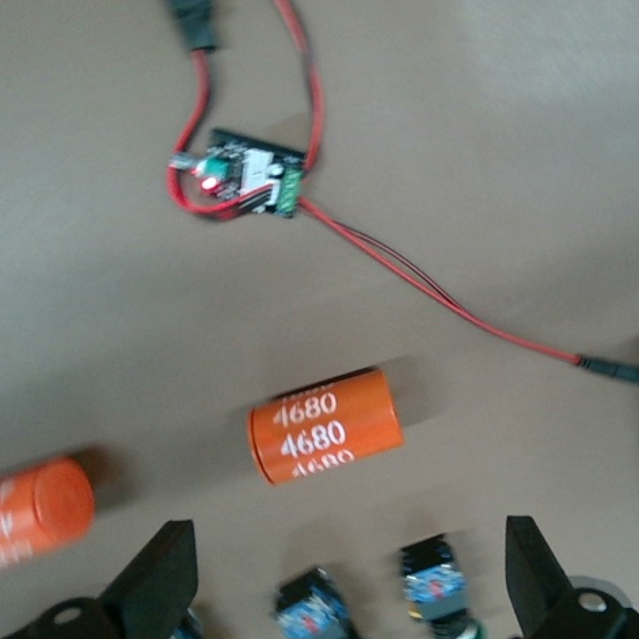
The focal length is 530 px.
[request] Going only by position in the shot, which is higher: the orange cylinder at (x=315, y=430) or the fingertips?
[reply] the orange cylinder at (x=315, y=430)
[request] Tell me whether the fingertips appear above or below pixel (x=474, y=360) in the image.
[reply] below
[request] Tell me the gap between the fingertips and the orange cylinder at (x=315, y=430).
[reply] 11.8 cm
